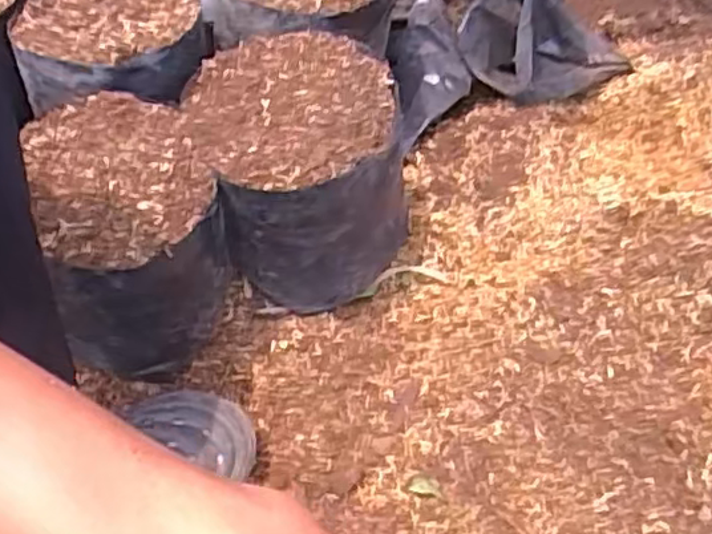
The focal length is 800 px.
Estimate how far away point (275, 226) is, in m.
0.56
